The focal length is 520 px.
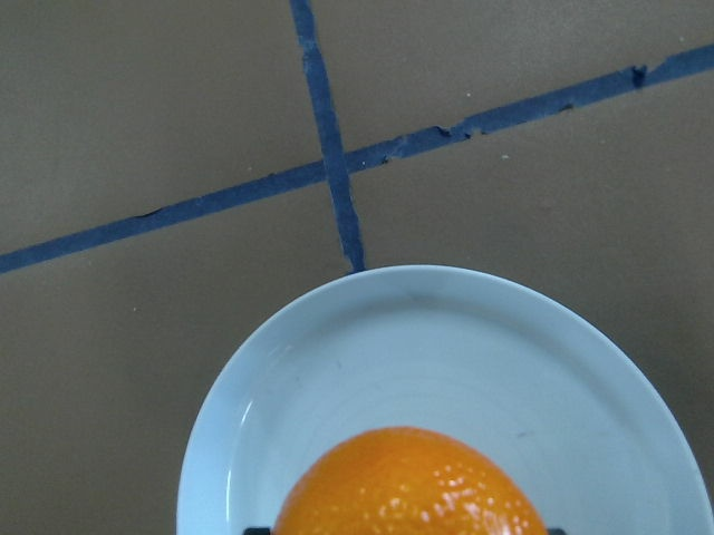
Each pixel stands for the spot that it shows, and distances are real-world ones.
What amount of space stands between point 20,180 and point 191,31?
121mm

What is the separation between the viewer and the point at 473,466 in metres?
0.15

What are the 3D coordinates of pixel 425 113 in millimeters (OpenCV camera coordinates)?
(29, -66, 223)

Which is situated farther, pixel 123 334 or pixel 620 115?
pixel 123 334

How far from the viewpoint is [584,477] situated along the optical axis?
0.19 metres

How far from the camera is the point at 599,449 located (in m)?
0.18

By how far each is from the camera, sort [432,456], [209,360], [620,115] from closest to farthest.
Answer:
1. [432,456]
2. [620,115]
3. [209,360]

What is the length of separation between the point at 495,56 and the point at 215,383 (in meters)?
0.18

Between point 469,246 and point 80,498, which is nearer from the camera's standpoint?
point 469,246

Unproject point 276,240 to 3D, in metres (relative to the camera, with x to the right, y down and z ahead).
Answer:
(-0.037, -0.012, 0.233)

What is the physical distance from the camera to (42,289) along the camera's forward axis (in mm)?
261

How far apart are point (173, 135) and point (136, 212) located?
42 millimetres

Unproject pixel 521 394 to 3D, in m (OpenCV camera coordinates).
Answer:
(0.062, 0.048, 0.195)

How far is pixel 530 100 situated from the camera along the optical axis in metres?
0.21

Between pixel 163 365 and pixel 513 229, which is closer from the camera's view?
pixel 513 229

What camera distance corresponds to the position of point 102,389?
0.24 meters

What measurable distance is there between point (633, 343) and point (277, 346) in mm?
137

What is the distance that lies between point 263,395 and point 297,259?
60 mm

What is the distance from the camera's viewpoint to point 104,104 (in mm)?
267

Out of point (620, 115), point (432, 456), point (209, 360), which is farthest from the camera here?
point (209, 360)

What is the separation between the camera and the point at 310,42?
0.24 m

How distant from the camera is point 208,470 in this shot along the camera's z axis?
212mm

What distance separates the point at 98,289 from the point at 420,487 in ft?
0.62
